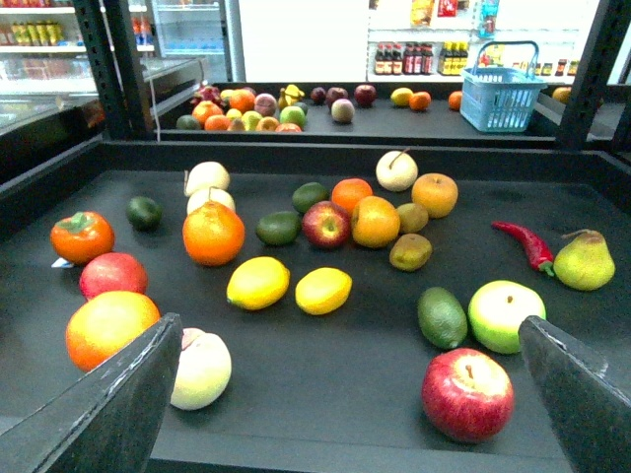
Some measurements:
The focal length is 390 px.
width (the bright yellow oval lemon): 89 mm
depth to the bright yellow oval lemon: 532 mm
farther of the persimmon and the red apple: the persimmon
